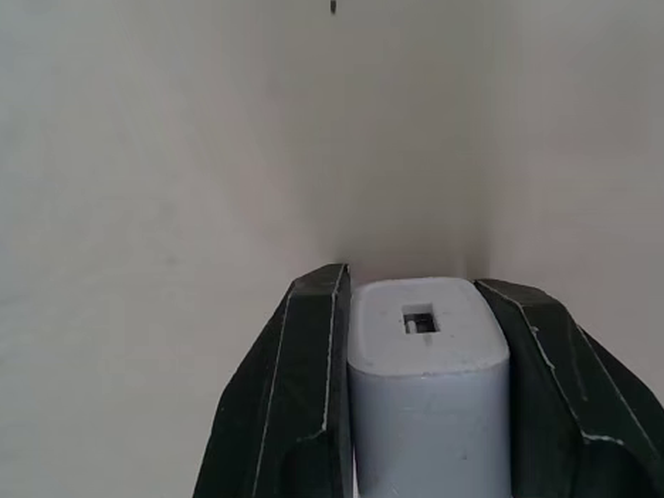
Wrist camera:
[request] am i right that point column 444, row 169 is further from camera than point column 562, row 388
[reply] Yes.
[request] For this image, determine the depth of point column 87, row 280. Answer in centimetres.
[reply] 10.7
[request] At what distance from the camera does point column 172, row 114 appear in centimetres?
[reply] 9.5
[request] Measure point column 444, row 169 to point column 539, row 406, straight line. Answer in centimetres.
[reply] 4.4
[request] does the camera sit more than 5 cm from point column 539, row 406
[reply] Yes.
[request] Looking at this photo, is point column 2, row 298 farther from the camera than point column 573, row 471?
[reply] Yes.
